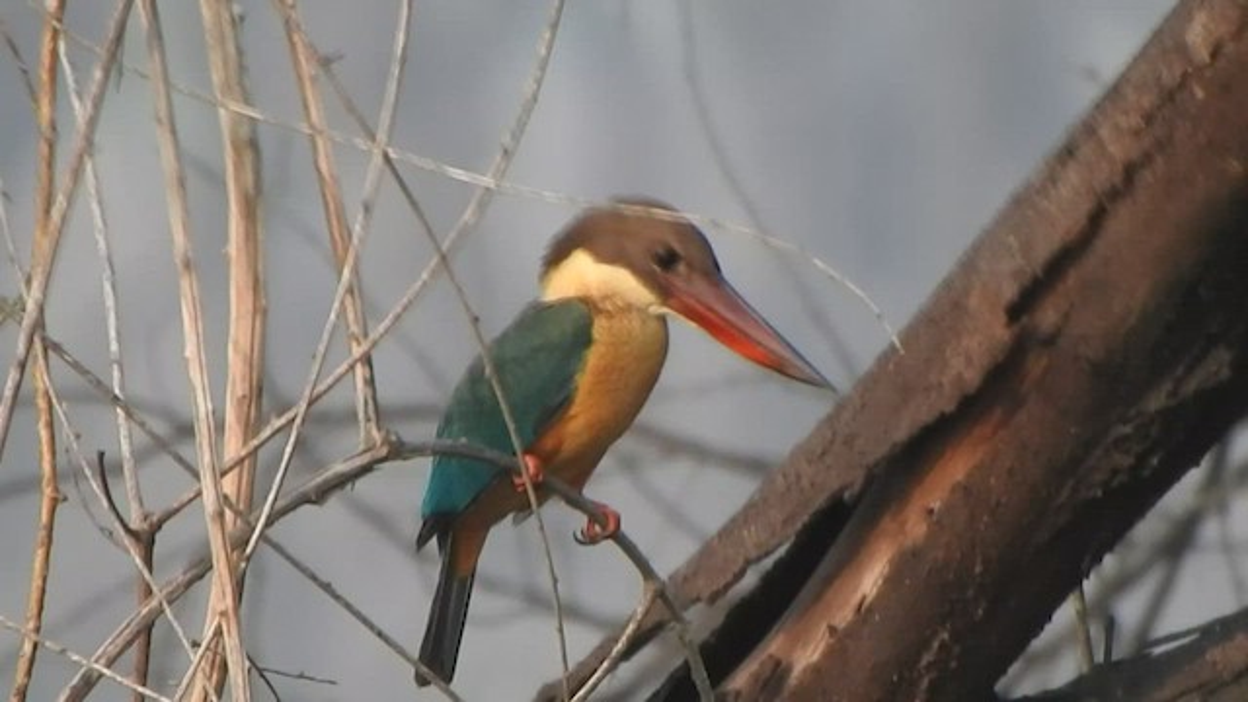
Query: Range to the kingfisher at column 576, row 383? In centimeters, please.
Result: approx. 135.3 centimeters
